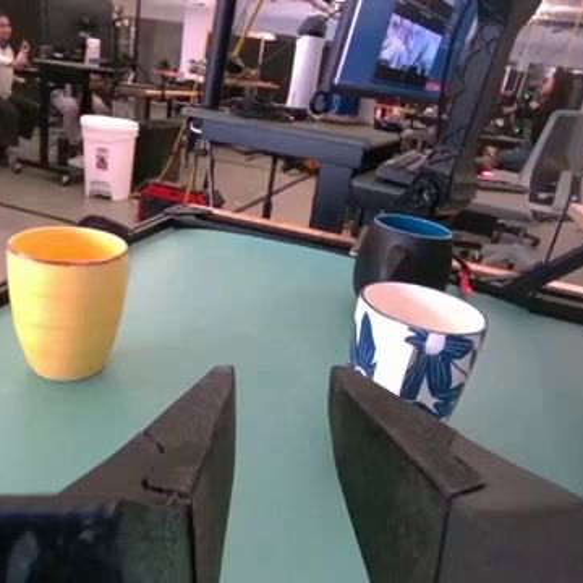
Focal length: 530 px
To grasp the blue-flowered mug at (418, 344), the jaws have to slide right.
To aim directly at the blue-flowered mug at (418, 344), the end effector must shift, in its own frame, down.
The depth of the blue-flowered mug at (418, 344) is 31.1 centimeters.
